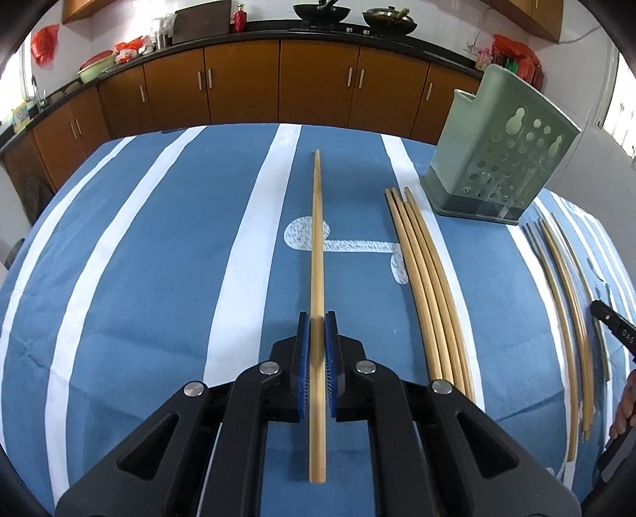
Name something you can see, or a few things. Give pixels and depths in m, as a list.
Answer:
- holder (496, 158): 0.150 m

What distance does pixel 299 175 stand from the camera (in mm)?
215

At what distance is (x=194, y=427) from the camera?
1.84 inches

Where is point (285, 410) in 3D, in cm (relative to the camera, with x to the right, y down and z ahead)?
(-0.9, 4.4, 6.1)

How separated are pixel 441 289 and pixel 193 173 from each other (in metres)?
0.238

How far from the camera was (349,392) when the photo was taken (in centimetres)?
6.7

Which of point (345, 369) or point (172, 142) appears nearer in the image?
point (345, 369)

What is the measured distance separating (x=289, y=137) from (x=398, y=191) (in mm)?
140

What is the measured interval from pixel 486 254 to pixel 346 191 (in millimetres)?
139

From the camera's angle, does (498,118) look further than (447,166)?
No

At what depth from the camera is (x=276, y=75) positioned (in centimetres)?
95.6

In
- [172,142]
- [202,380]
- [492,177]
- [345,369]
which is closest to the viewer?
[345,369]

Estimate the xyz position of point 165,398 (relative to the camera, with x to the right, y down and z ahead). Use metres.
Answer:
(-0.080, 0.074, 0.095)

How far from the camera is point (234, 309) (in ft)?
0.437

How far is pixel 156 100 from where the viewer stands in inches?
36.79

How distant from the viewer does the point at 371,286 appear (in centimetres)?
15.1

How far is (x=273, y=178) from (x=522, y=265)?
253 millimetres

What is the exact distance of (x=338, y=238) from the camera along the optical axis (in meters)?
0.173
